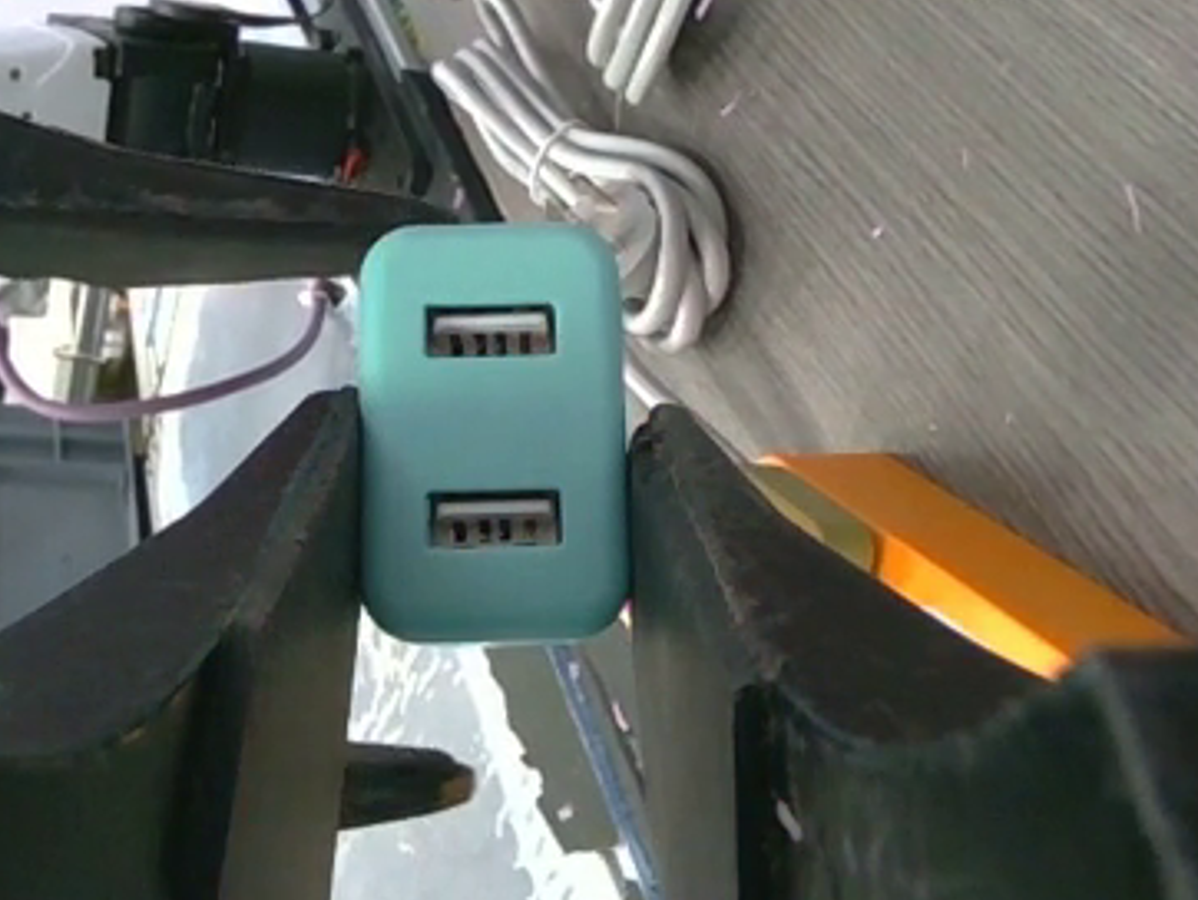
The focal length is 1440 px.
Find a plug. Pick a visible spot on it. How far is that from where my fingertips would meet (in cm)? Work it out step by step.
Where the fingertips would meet: pixel (492, 433), depth ≈ 14.9 cm
Plug: pixel (494, 315), depth ≈ 13.6 cm
Forward = object depth − fingertip depth = 13.6 − 14.9 = -1.3 cm
Right of the fingertips ≈ 0.0 cm
Down from the fingertips ≈ -1.3 cm
Distance = √(forward² + right² + down²) = √((-1.3)² + 0.0² + (-1.3)²) = 1.8 cm
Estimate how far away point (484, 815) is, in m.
0.514
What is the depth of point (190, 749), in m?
0.077
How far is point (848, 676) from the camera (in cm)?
7.7
